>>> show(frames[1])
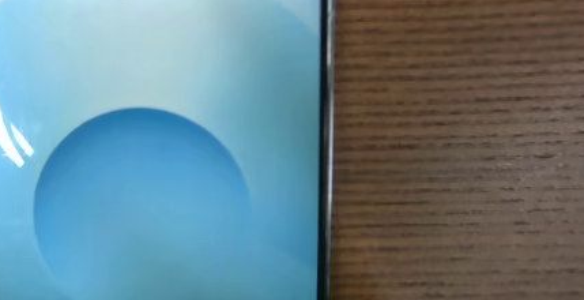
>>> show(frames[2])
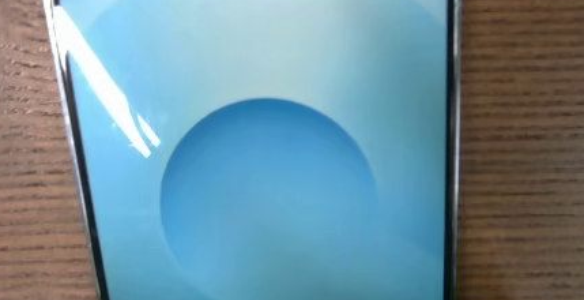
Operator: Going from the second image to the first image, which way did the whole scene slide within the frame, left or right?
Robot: left
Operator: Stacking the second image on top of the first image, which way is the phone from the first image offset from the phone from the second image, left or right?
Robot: left
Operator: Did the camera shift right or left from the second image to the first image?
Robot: right
